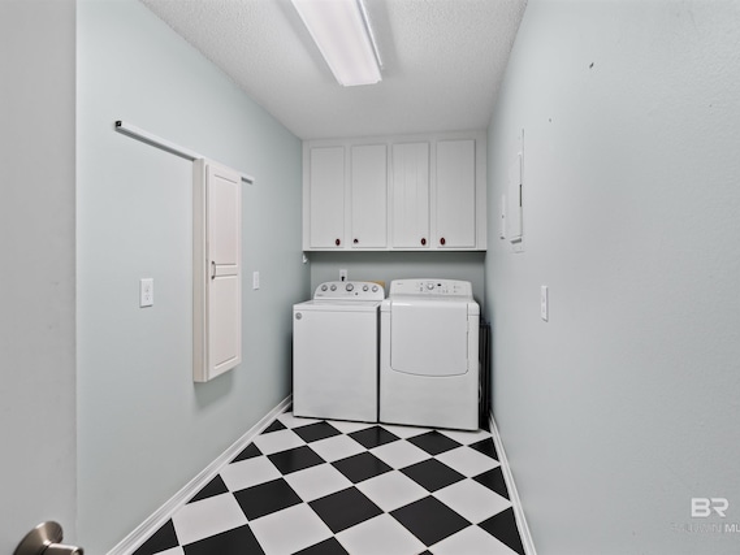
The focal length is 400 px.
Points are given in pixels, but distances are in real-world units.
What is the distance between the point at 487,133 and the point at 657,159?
9.20 ft

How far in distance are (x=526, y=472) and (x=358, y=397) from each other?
4.75ft

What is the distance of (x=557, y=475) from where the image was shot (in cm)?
120

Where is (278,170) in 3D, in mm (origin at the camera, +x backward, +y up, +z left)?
(-2971, 806, 690)

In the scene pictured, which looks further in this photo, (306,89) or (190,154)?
(306,89)

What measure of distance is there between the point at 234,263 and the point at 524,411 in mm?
1633

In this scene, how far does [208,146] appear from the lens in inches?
81.0

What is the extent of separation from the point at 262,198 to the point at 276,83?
0.72 metres

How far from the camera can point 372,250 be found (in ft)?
11.4

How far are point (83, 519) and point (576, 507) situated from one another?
1.58 metres

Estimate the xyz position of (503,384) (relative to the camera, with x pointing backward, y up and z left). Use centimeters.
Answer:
(-230, -61, -77)

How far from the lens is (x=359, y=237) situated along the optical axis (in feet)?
11.3

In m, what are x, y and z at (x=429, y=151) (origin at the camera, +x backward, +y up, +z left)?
(-3.31, 1.05, -0.49)

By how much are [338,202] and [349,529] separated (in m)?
2.48

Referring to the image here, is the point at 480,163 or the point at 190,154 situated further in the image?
the point at 480,163

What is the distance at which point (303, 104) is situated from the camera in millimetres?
2670

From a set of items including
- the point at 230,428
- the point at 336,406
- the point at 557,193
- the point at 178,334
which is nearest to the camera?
the point at 557,193

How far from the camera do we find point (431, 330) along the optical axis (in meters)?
2.78

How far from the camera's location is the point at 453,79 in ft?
7.69

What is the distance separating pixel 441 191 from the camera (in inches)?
130

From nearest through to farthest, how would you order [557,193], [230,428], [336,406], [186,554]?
1. [557,193]
2. [186,554]
3. [230,428]
4. [336,406]

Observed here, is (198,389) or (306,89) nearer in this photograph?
(198,389)

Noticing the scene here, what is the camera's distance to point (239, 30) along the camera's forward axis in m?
1.81
